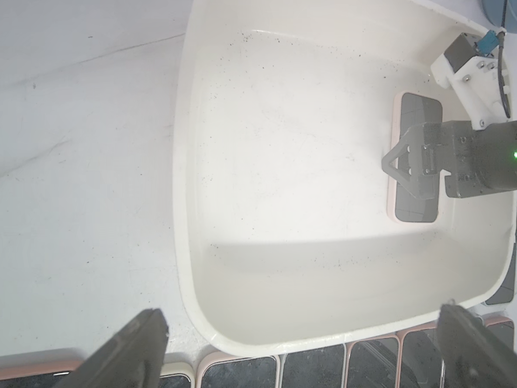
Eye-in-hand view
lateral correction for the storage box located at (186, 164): left
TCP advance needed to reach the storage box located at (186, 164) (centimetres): 10
